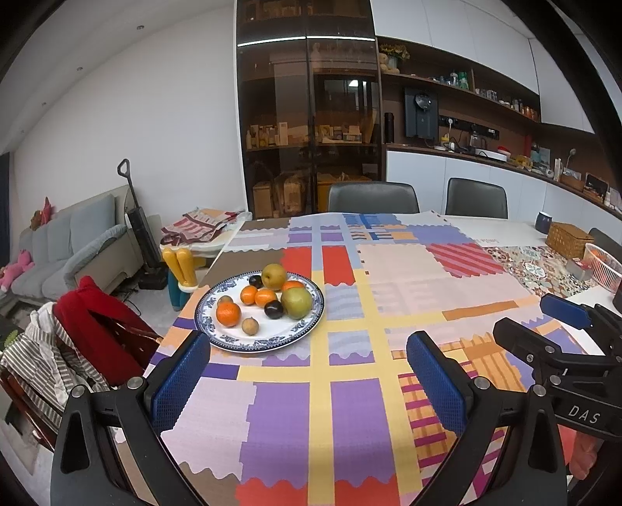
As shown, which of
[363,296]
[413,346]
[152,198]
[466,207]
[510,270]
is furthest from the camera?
[152,198]

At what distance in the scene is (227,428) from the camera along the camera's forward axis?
207 mm

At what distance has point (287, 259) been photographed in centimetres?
54.4

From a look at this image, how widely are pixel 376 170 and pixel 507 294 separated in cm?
118.6

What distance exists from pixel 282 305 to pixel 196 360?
0.272 meters

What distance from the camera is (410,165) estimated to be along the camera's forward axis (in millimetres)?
1181

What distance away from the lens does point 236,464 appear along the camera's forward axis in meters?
0.170

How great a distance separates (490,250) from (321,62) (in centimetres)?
131.1

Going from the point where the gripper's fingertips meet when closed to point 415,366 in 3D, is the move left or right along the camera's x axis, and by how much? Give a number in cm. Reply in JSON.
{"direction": "right", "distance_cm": 5.0}

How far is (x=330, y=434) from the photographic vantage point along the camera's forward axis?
0.665 feet

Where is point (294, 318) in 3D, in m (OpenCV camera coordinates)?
(-0.020, 0.080, 0.351)

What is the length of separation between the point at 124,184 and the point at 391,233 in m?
2.162

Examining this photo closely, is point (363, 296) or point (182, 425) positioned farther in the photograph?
point (363, 296)

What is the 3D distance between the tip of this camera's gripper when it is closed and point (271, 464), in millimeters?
171

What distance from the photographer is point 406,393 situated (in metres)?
0.236

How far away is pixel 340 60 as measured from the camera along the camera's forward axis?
40.07 inches

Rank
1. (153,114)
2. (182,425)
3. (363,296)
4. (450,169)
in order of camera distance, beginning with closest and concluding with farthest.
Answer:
(182,425), (363,296), (450,169), (153,114)

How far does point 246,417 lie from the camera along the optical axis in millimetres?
222

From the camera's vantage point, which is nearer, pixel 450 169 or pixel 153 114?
pixel 450 169

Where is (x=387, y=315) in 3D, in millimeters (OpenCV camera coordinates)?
(126, 81, 362)

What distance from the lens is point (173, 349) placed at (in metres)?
0.303

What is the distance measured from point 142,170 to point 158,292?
103.7cm

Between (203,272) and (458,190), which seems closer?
(458,190)

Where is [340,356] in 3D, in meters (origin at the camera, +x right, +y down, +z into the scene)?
(0.043, 0.121, 0.299)

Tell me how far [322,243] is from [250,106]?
1147 millimetres

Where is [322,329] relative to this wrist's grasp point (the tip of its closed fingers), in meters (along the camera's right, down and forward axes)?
(0.022, 0.061, 0.215)

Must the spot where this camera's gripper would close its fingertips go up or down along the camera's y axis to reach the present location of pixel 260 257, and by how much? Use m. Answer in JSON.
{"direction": "up", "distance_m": 0.051}
